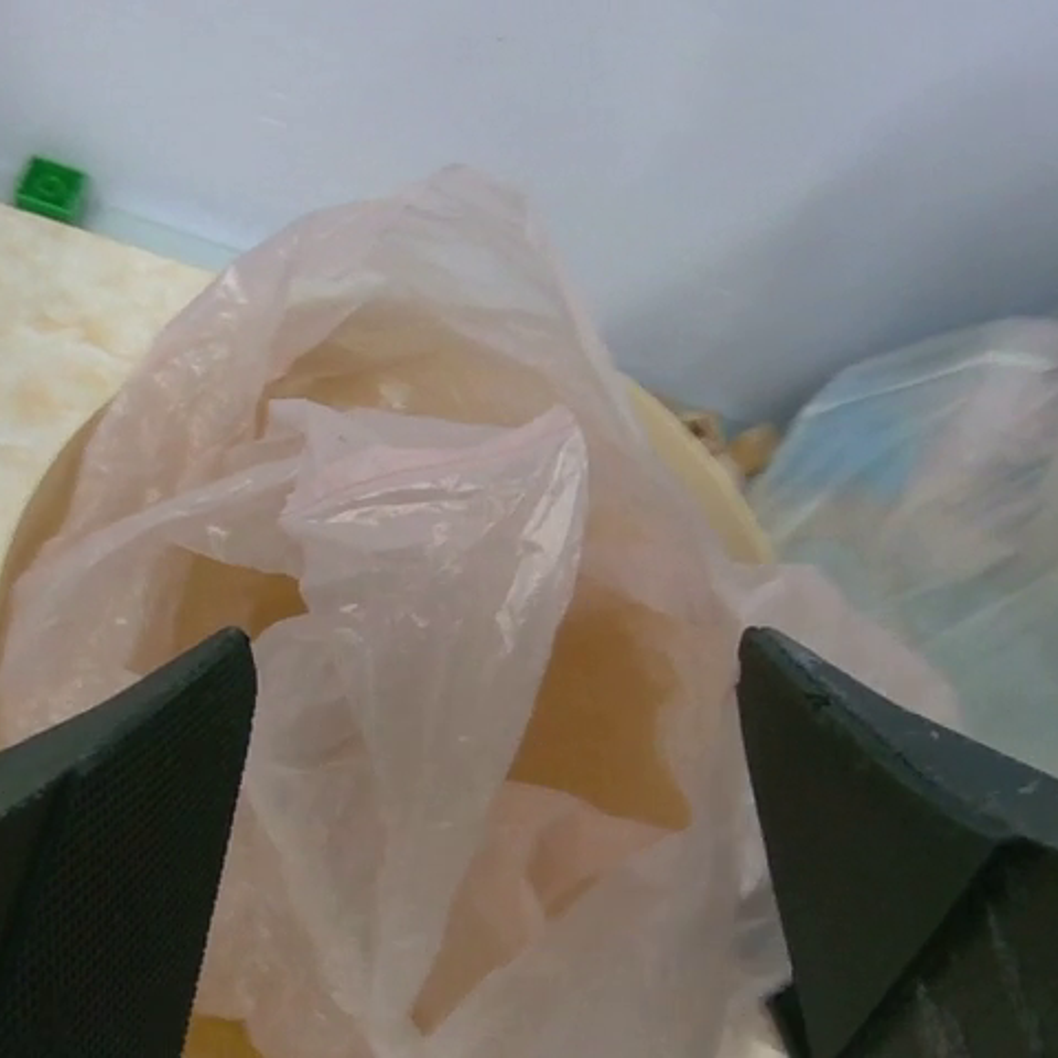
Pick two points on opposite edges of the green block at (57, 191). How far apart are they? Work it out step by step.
Real span: about 3.9 cm
Edges: (18, 178), (87, 201)
Span in the image = sqrt((87 - 18)^2 + (201 - 178)^2) = 73 px
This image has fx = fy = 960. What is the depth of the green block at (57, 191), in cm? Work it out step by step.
Depth = focal length * real span / span in the image = 960 * 3.9 / 73 = 51.3 cm
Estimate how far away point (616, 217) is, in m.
0.54
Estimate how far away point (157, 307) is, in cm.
54.3
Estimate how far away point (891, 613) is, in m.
0.47
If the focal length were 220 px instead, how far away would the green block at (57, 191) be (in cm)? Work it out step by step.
Depth = focal length * real span / span in the image = 220 * 3.9 / 73 = 11.8 cm
